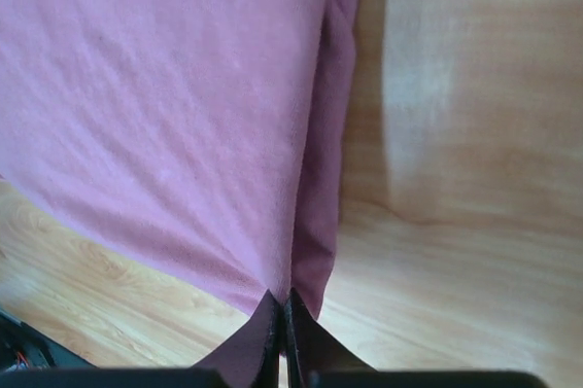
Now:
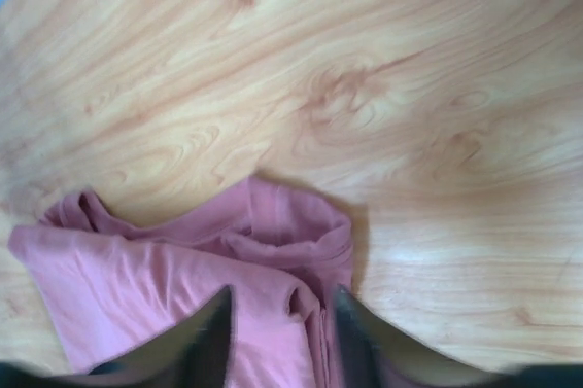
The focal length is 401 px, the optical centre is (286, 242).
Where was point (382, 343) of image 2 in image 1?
on the gripper
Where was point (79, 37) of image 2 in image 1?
out of view
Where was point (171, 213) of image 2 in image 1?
out of view
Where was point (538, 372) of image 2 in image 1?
on the gripper
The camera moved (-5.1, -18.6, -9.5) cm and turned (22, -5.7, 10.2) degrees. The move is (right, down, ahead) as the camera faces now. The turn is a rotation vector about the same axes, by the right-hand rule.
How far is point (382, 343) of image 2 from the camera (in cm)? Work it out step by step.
Match in image 1: it moves with the camera, so can't triangulate
Depth by eye ≈ 9.2 cm
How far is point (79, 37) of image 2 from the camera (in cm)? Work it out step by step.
Match in image 1: out of view, so can't triangulate
Depth by eye ≈ 26.4 cm
